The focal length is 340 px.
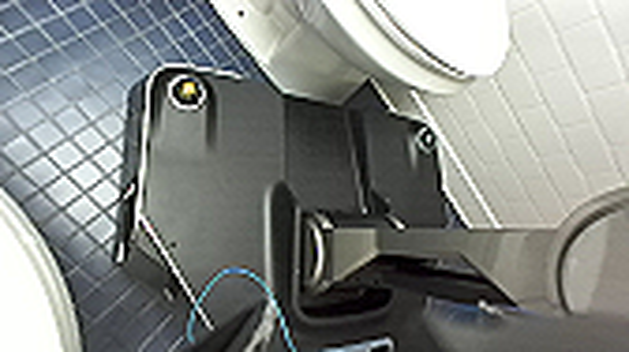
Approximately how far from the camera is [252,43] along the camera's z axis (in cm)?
89.3

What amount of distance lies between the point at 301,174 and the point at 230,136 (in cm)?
15.5

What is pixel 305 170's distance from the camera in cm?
64.0

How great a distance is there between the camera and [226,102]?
0.56 m

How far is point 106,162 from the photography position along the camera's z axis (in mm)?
711

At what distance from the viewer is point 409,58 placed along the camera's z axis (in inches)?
22.77

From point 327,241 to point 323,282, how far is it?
0.202 feet

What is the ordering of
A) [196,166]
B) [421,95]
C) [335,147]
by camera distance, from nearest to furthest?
1. [196,166]
2. [335,147]
3. [421,95]

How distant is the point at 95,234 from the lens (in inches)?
27.02

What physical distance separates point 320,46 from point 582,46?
1.838 feet

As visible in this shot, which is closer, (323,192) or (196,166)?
(196,166)

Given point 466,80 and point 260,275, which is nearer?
point 260,275

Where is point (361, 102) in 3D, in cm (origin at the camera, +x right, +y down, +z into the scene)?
(16.3, -26.2, 106.5)

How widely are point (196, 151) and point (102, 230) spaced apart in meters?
0.35

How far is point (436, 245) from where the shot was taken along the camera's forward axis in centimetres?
34.3

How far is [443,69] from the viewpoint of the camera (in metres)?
0.59

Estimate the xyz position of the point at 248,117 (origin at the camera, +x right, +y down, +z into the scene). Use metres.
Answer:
(-0.103, -0.115, 0.571)
